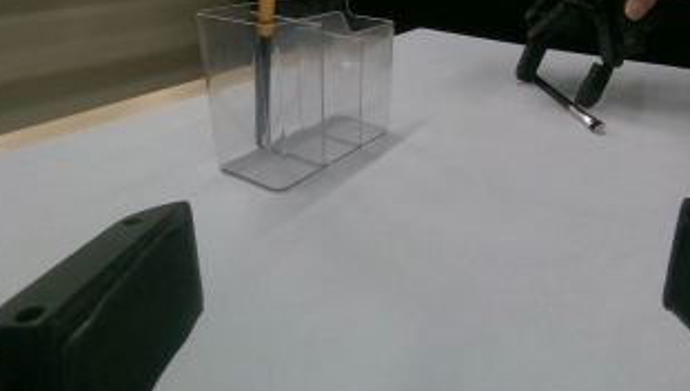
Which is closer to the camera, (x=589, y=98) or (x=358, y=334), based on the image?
(x=358, y=334)

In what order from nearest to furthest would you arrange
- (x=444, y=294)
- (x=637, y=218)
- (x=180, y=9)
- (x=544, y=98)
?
1. (x=444, y=294)
2. (x=637, y=218)
3. (x=544, y=98)
4. (x=180, y=9)

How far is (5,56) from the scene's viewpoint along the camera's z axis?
1.322 meters

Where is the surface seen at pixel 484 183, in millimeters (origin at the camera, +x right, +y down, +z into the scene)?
(94, -8, 315)

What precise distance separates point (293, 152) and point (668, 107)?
14.85 inches

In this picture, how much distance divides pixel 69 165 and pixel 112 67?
1398mm

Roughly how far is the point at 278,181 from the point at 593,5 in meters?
0.320

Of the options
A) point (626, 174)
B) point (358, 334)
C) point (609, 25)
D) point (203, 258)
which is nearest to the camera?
point (358, 334)

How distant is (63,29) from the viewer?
1411mm

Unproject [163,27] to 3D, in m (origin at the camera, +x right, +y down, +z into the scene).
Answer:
(-0.607, -0.564, 1.657)

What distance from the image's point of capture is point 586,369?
0.183 m

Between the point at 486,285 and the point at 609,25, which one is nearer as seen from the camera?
the point at 486,285

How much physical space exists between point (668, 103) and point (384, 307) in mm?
405

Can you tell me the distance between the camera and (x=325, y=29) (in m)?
0.284

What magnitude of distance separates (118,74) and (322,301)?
160.0cm

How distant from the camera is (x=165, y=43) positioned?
1.685 metres

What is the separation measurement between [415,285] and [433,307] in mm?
16

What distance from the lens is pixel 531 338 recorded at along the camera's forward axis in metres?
0.198

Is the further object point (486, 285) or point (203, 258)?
point (203, 258)

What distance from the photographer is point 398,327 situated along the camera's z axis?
206mm

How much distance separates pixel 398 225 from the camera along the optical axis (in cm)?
27.3

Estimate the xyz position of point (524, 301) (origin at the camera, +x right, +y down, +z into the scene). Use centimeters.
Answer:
(8.4, 4.9, 21.8)

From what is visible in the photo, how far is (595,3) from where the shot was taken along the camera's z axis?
0.401m
